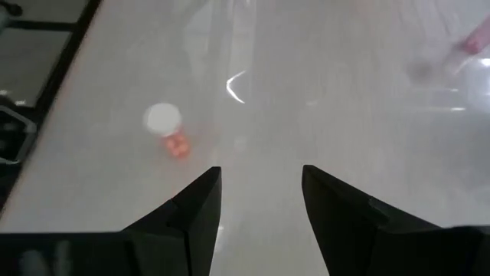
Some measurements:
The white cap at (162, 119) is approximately 2.8 cm in width.
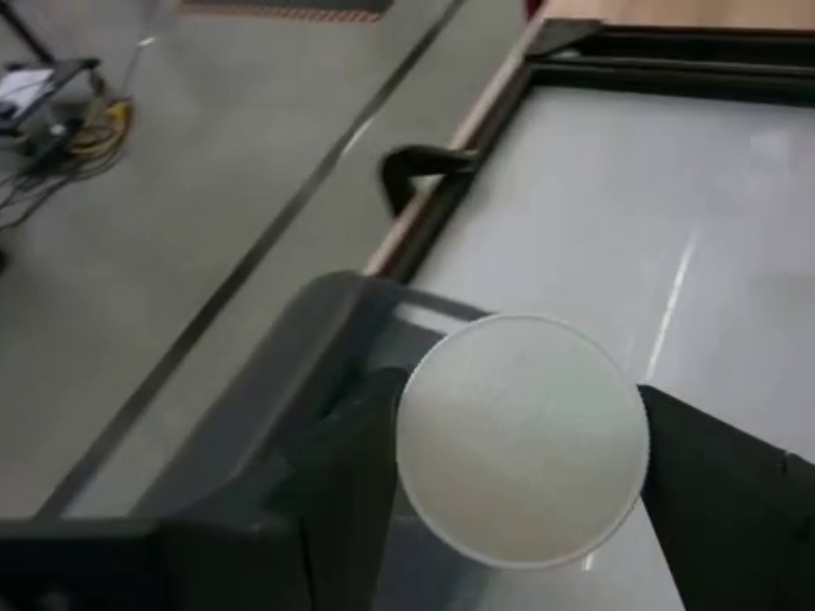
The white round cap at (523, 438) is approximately 4.2 cm in width.
